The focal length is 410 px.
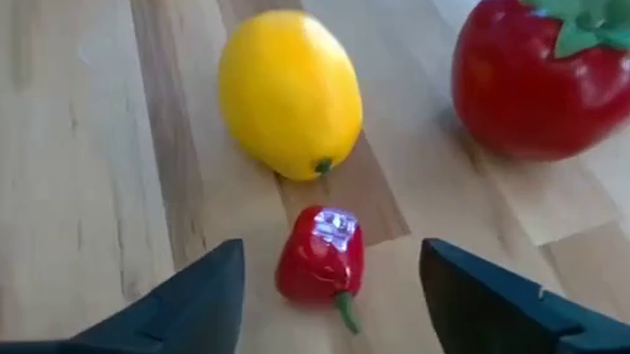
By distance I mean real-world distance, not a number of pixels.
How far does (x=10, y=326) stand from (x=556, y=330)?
15.4 cm

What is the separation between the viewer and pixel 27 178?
0.520 ft

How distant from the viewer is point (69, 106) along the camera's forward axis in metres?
0.178

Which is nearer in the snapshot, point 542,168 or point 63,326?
point 63,326

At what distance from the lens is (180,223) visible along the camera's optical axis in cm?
15.4

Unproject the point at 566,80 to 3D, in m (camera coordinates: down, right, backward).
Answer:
(-0.030, 0.080, -0.134)

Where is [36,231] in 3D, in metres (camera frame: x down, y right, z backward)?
(0.020, -0.103, -0.148)

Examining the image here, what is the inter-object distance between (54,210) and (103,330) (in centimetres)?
11.6

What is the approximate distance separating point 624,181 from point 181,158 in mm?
187

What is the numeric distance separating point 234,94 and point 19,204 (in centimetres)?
9.3

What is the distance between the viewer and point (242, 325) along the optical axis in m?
0.136

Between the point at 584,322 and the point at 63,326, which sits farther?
the point at 63,326

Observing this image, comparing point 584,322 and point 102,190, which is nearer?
point 584,322

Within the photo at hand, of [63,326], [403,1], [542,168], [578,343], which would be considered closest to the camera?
[578,343]

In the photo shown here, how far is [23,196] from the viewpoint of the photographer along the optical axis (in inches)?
6.08

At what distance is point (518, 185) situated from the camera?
0.571 ft

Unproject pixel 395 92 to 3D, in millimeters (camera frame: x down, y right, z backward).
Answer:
(-40, 38, -196)

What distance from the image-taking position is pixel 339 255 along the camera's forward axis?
0.129 metres

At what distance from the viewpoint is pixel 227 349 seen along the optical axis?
87 millimetres

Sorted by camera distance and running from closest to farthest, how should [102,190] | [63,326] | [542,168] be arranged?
[63,326] < [102,190] < [542,168]

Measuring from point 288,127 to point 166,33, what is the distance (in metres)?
0.109

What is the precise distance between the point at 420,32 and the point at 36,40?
192 mm

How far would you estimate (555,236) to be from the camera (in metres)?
0.163
